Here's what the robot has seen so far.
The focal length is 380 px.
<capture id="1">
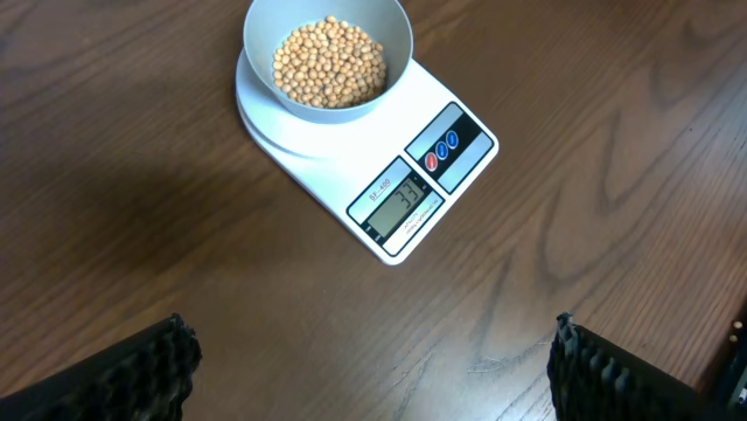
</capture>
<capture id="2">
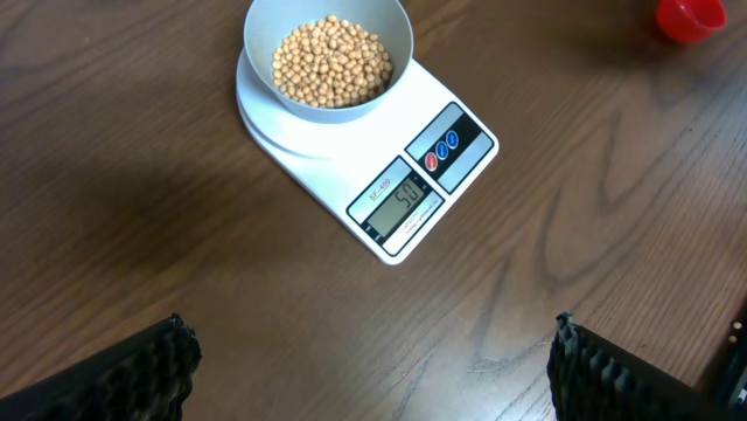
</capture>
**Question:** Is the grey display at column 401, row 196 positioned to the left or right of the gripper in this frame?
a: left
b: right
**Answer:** b

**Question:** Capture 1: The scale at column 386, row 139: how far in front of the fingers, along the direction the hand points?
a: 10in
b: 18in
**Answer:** a

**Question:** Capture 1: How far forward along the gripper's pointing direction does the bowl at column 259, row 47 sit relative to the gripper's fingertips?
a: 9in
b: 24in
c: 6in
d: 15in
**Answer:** a

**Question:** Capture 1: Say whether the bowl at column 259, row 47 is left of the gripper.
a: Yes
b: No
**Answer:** a

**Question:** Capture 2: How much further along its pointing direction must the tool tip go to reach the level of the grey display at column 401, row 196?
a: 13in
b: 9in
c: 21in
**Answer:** b

